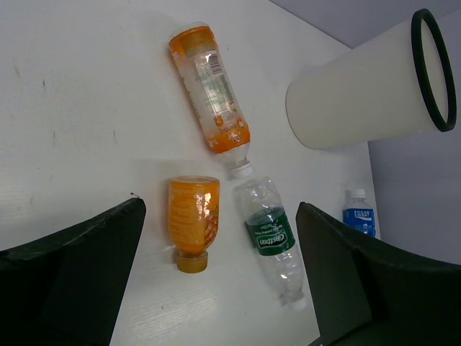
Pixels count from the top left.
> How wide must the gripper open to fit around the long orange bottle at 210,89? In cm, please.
approximately 5.9 cm
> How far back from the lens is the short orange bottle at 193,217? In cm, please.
approximately 32.8 cm
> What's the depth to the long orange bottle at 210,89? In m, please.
approximately 0.380 m
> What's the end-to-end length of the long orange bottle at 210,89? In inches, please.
approximately 7.9 in
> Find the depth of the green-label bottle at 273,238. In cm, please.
approximately 42.6 cm
